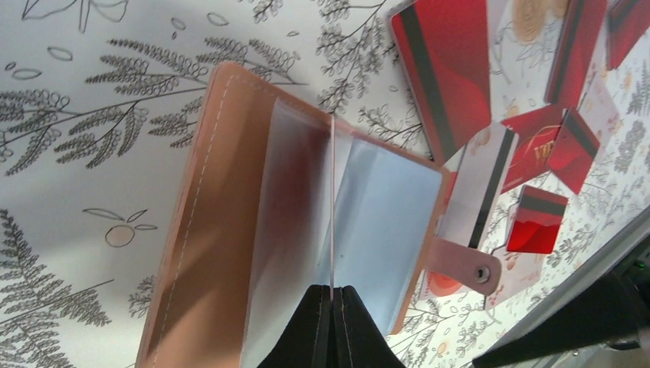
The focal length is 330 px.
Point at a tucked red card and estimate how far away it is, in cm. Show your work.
Position in the image: (576, 146)
Opposite edges: (562, 181), (585, 123)
Size in pixels = sqrt((585 - 562)^2 + (181 - 123)^2) = 62 px
Actual size: about 5.3 cm
Distance from the camera = focal length * actual size / size in pixels = 330 * 5.3 / 62 = 28.2 cm
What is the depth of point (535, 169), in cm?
25.7
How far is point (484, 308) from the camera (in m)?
0.26
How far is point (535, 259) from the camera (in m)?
0.29
